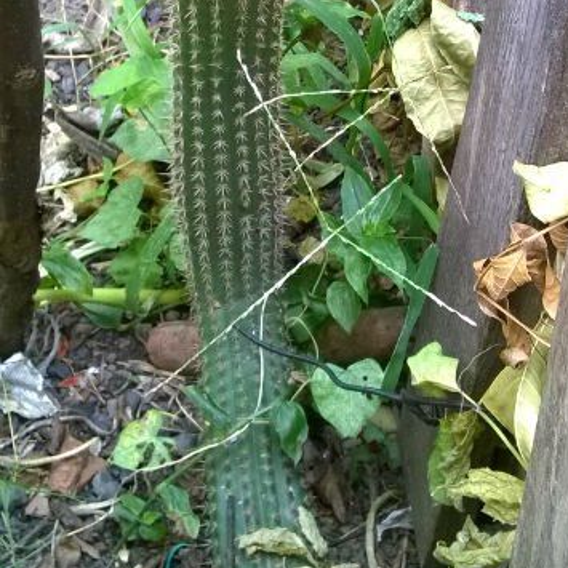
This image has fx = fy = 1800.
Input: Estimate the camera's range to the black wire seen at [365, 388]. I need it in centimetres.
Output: 107.8 cm
